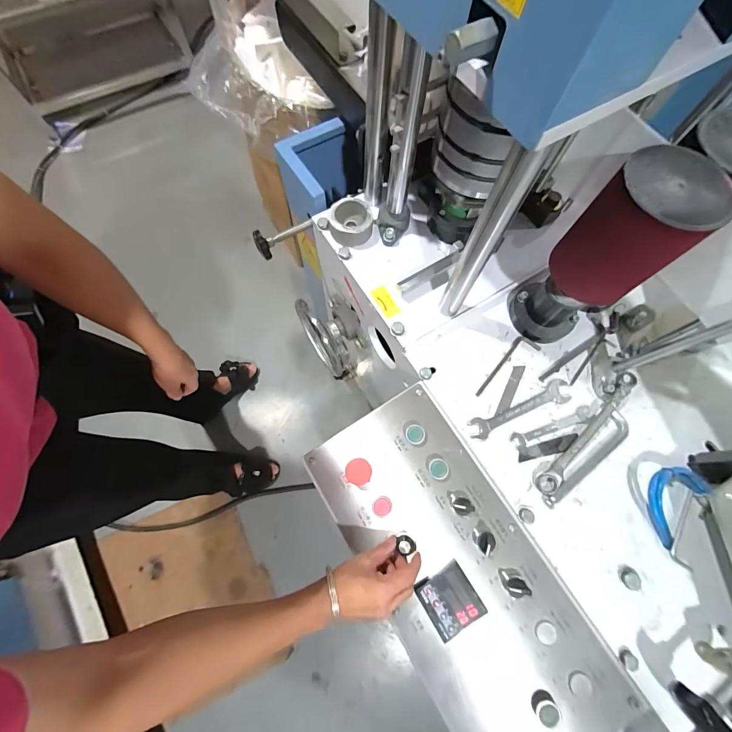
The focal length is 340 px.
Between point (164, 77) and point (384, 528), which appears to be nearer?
point (384, 528)

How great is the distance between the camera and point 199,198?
160.4 cm

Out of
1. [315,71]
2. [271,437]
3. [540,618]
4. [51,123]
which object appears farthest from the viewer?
[51,123]

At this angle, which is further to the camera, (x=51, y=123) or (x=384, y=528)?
(x=51, y=123)

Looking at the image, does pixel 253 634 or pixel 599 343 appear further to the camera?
pixel 599 343

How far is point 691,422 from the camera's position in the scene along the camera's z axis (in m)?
0.537

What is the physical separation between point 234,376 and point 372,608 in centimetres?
92.0

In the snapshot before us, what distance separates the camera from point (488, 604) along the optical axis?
0.470 metres

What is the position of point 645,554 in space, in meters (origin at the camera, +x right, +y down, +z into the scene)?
(0.388, 0.262, 0.475)

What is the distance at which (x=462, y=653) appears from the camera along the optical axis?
45.4cm

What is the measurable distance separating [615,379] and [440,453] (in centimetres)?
31.3

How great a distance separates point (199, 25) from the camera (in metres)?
1.881

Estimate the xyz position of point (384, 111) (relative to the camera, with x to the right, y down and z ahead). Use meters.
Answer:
(0.026, -0.359, 0.483)

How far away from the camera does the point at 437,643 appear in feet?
1.512

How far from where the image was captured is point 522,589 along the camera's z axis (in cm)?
45.0

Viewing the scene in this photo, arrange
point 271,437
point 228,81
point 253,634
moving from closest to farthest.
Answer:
point 253,634 → point 228,81 → point 271,437

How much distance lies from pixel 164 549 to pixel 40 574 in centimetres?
29.4

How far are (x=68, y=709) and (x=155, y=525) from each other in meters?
0.960

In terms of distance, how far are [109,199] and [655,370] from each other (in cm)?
212.1

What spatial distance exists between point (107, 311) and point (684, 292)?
719 mm

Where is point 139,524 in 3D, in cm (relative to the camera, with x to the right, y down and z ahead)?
(-71.9, 50.3, 108.4)

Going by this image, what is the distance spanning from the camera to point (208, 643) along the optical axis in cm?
34.1

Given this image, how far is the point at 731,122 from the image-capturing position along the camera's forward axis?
368 millimetres
